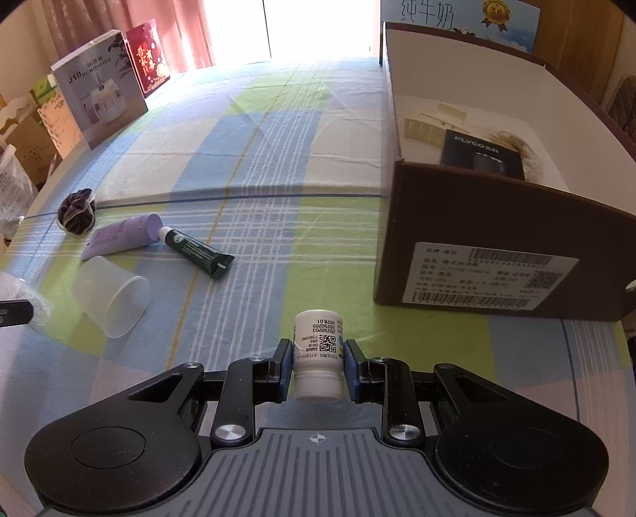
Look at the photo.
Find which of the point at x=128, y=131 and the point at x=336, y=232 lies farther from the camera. the point at x=128, y=131
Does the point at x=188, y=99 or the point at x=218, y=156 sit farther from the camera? the point at x=188, y=99
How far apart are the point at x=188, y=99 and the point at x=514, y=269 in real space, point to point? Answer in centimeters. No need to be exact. 54 centimeters
